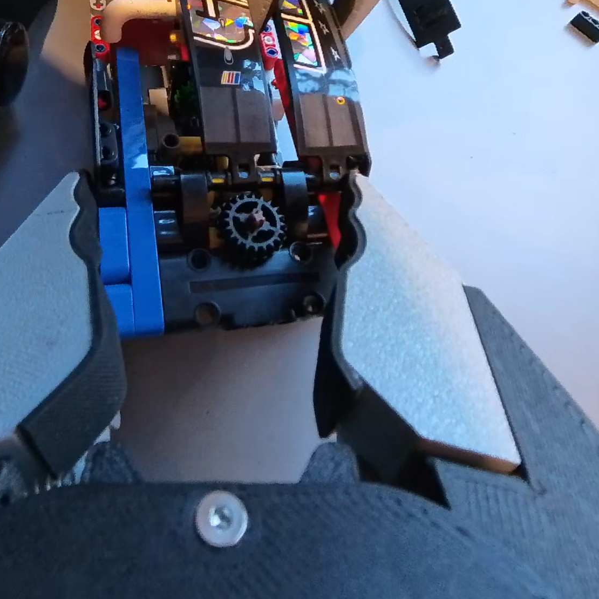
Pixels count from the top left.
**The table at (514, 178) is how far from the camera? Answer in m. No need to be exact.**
0.25 m

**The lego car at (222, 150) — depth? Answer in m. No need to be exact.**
0.12 m

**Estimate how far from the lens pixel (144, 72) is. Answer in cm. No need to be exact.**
14 cm

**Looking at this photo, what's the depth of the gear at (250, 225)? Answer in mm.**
127 mm

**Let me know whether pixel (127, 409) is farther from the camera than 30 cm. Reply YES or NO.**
NO

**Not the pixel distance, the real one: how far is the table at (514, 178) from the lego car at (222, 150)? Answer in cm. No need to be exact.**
18 cm

